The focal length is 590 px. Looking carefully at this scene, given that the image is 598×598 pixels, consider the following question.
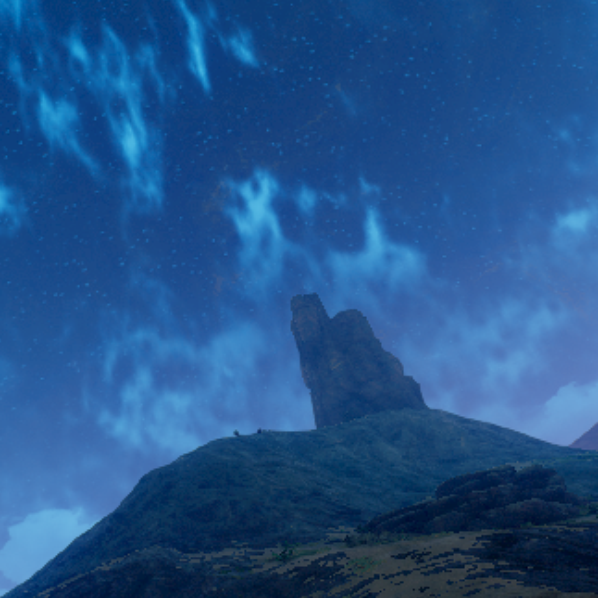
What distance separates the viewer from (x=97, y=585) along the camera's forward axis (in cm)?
2806

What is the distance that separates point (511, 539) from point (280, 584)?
373 inches

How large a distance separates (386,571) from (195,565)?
12.6m

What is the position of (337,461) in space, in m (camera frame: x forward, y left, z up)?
(59.64, -4.16, -17.35)

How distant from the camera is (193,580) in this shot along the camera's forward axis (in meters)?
26.6

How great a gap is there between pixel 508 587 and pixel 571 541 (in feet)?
26.3

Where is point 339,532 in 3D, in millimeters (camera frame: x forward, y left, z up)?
(34199, -2520, -14352)

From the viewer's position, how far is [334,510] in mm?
40300

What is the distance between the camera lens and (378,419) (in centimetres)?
7757

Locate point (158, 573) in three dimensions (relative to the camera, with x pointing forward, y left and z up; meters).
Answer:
(27.80, 6.83, -13.56)

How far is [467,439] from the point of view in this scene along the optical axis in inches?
3018

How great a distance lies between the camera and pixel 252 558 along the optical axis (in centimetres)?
2901

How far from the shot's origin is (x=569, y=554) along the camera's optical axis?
19.3 metres

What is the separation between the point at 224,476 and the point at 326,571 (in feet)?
79.5

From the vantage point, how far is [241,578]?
2541cm

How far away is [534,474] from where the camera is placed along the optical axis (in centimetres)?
3680
